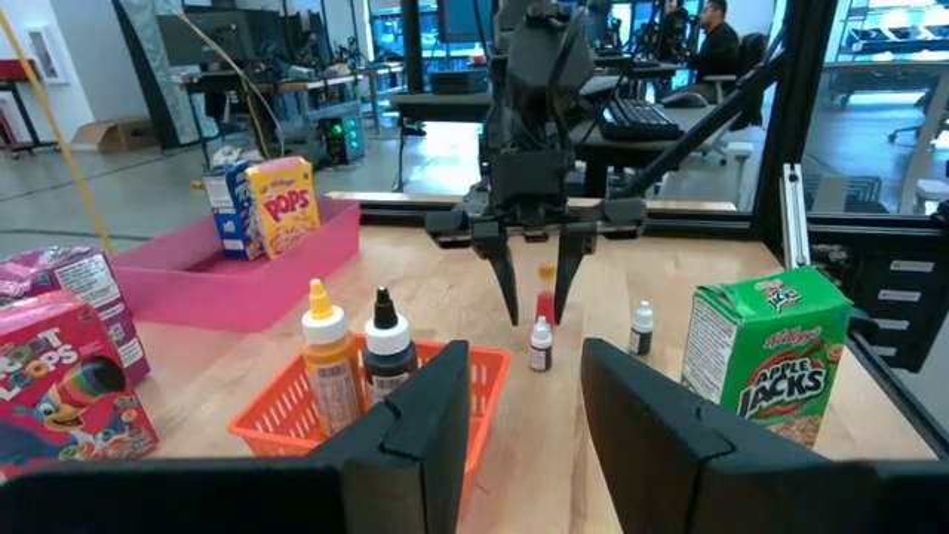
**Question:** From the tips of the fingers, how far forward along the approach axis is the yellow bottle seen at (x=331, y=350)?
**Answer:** About 17.8 centimeters

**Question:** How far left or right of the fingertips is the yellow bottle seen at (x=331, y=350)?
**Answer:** 10.6 centimeters left

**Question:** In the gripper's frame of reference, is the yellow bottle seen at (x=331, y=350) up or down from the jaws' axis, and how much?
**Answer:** 9.9 centimeters down

